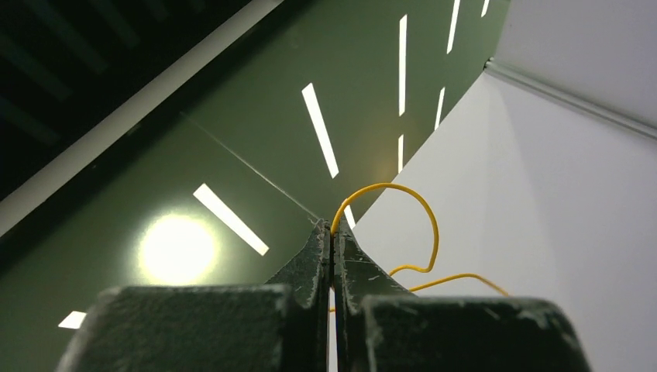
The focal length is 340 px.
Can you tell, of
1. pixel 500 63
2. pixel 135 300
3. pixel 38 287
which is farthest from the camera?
pixel 38 287

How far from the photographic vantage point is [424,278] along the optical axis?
757 millimetres

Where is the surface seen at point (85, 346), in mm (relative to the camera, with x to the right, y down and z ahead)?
(-24, 15, 32)

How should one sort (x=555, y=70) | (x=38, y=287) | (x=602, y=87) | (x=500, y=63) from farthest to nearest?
(x=38, y=287) → (x=500, y=63) → (x=555, y=70) → (x=602, y=87)

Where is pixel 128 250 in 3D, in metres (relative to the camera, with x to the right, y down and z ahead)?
(-0.793, 0.249, 1.278)

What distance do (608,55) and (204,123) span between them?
4.429ft

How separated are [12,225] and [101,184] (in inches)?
11.26

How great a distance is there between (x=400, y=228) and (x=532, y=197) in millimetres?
324

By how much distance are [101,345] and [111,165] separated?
4.918ft

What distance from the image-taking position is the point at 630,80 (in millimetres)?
769

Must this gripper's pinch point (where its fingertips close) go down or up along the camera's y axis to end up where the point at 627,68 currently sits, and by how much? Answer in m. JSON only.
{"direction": "up", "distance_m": 0.287}

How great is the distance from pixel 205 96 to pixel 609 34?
1335 millimetres

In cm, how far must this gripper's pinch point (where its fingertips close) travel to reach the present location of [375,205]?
71.9

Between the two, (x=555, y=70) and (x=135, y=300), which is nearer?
(x=135, y=300)

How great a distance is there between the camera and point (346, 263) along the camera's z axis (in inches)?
3.80

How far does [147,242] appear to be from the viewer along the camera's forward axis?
1.310 m

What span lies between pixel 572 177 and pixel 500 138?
0.633 feet

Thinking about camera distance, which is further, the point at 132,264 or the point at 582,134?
the point at 132,264

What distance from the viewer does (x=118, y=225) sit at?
126.8cm

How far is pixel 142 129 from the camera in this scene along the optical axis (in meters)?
1.344

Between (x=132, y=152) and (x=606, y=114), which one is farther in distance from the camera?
(x=132, y=152)

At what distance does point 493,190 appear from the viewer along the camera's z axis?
2.705ft

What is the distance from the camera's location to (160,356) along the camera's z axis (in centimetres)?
3.1

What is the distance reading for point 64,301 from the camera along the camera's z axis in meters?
1.184

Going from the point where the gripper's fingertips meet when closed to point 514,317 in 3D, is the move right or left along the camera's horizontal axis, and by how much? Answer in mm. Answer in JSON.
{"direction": "right", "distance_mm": 18}

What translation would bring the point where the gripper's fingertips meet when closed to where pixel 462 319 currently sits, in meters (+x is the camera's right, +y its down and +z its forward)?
(0.013, -0.006, -0.117)

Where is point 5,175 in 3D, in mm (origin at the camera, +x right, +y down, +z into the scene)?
(-1042, -33, 1052)
